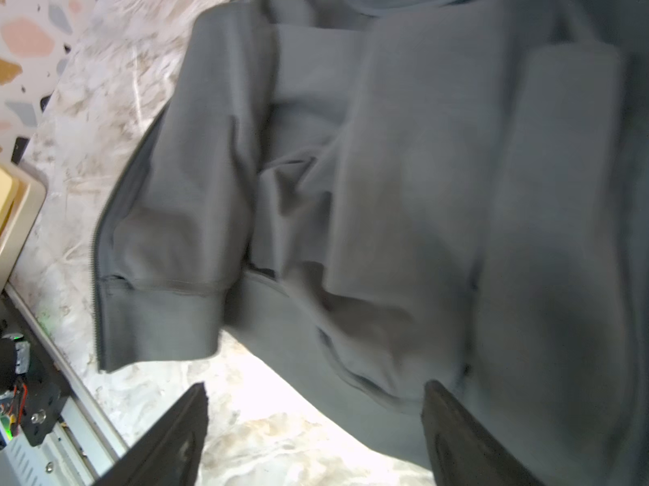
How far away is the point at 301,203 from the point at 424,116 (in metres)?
0.102

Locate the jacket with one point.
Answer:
(396, 188)

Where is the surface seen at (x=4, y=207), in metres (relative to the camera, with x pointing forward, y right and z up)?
(0.354, -0.436, 0.046)

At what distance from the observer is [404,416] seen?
173 millimetres

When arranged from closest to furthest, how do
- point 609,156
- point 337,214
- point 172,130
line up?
point 609,156 → point 337,214 → point 172,130

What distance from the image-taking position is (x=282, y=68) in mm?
219

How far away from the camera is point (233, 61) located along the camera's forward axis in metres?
0.208

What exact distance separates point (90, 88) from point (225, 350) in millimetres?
429

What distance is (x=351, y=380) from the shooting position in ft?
0.587

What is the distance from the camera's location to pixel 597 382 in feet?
0.419

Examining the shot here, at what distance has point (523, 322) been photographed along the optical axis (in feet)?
0.476

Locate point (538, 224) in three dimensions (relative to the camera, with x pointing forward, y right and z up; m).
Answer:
(0.143, 0.109, 0.009)

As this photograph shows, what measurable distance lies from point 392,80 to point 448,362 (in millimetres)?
166

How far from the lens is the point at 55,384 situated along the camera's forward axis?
0.298 metres

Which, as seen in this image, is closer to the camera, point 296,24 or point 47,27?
point 296,24

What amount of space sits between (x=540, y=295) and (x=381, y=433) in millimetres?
125

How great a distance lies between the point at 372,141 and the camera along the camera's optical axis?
0.582 ft

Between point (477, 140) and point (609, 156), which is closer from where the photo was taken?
point (609, 156)
